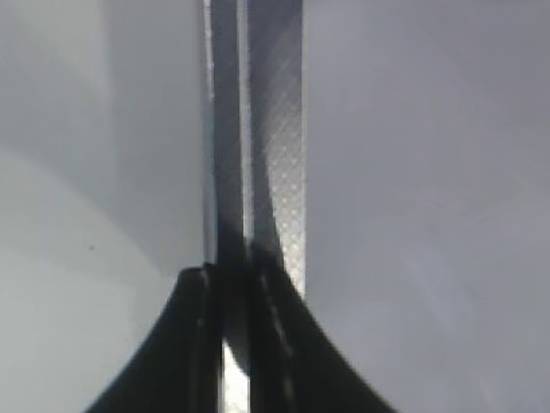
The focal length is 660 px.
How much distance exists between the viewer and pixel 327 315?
12.8cm

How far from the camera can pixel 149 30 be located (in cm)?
10.4

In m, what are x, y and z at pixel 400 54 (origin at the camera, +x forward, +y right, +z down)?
(0.108, 0.020, -0.025)

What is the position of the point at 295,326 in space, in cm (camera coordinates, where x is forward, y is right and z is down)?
(9.7, 0.3, 1.7)

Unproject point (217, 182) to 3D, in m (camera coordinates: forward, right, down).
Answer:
(0.118, -0.010, -0.004)

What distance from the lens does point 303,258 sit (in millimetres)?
124

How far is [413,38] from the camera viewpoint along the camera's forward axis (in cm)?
10.7

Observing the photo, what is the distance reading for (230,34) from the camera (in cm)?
10.6

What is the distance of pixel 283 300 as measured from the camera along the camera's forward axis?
10.4 cm

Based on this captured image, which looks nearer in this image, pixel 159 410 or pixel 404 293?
pixel 159 410

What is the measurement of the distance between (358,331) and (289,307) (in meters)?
0.03

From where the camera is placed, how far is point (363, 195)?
119 mm

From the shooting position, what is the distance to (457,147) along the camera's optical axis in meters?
0.12

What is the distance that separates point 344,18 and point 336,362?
52 millimetres

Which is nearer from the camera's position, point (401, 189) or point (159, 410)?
point (159, 410)

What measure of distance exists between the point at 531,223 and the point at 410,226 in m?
0.02

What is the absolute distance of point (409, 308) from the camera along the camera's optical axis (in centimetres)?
13.0

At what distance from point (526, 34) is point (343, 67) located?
0.03 m

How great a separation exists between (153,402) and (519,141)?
0.255 feet

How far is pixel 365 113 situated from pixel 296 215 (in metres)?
0.02
